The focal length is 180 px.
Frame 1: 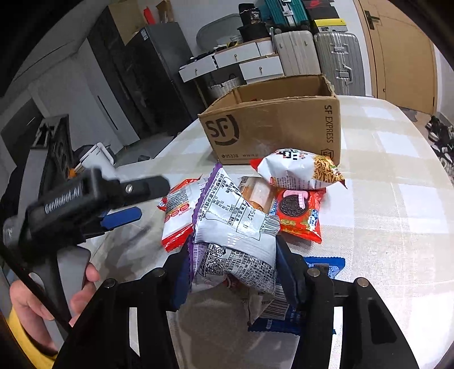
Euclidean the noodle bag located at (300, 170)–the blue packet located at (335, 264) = 11 centimeters
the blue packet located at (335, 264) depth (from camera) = 14 centimeters
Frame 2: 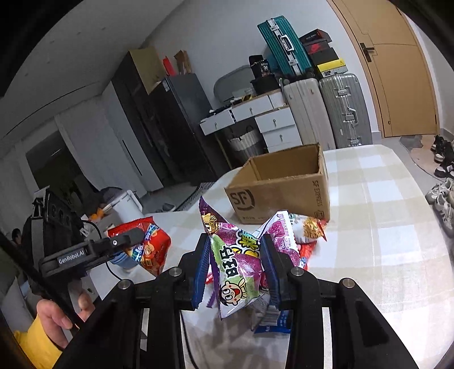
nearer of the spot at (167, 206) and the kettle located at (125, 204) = The kettle located at (125, 204)
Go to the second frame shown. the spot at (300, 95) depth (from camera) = 141 centimeters
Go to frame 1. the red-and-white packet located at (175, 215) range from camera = 18 centimeters
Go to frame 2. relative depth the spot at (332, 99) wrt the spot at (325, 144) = -31 centimeters
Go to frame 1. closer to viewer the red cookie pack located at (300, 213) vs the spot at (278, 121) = The red cookie pack located at (300, 213)
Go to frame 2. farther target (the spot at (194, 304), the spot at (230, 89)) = The spot at (230, 89)
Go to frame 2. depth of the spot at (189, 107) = 207 centimeters
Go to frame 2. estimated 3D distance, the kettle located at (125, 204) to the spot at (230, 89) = 195 centimeters
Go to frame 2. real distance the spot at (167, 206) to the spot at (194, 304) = 239 centimeters
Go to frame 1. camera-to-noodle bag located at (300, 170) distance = 19 centimeters
